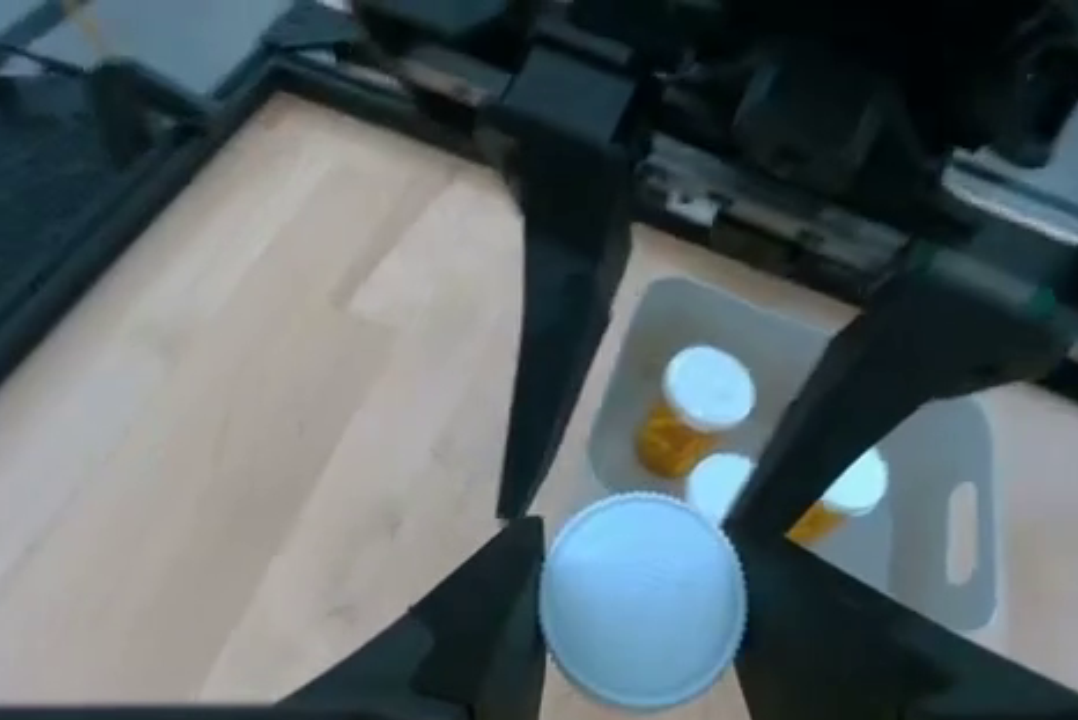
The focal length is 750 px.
Operator: For which would a laser rangefinder at the camera measure a shorter light flight time: the white cap near (644, 603) or the bottle near (706, 401)?
Robot: the white cap
Operator: If the bottle near (706, 401) were pushed a little toward the right edge of the frame, would it get farther from the centre?
Robot: yes
Operator: Which has less clearance from the photo's top edge, the bottle near (706, 401) or the white cap near (644, 603)?
Robot: the bottle
